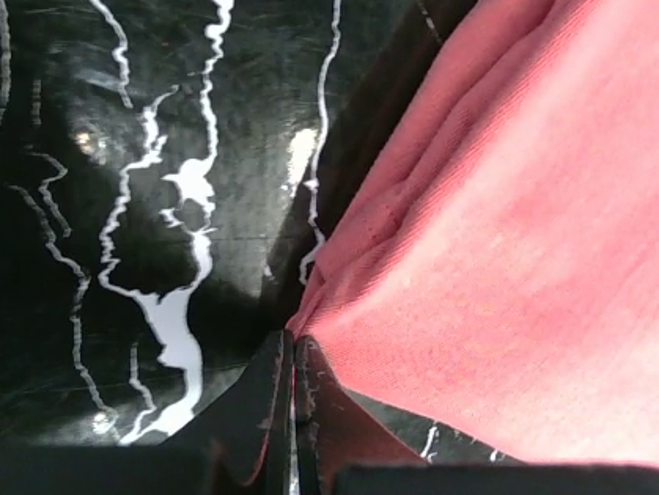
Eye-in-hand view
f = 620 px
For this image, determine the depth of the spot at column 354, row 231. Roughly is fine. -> Estimated at 5 inches.
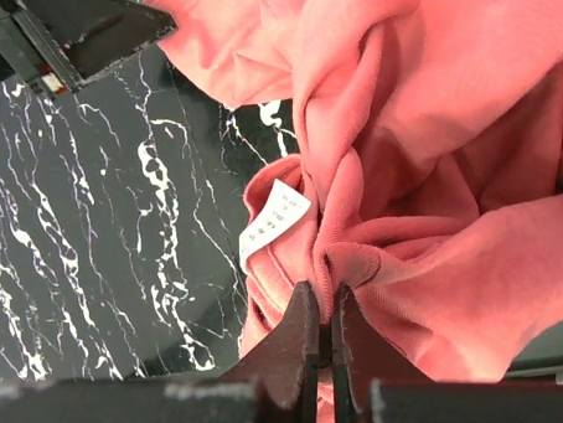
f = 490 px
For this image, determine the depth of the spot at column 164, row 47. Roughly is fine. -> Estimated at 14 inches.
